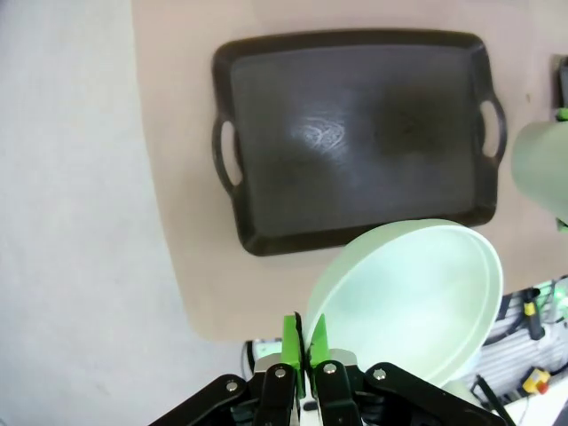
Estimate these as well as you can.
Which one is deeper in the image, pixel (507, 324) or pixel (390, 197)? pixel (507, 324)
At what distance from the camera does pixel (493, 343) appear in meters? 0.754m
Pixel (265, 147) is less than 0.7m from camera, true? yes
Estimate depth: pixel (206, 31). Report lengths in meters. 0.372m
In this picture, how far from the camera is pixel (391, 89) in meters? 0.423m
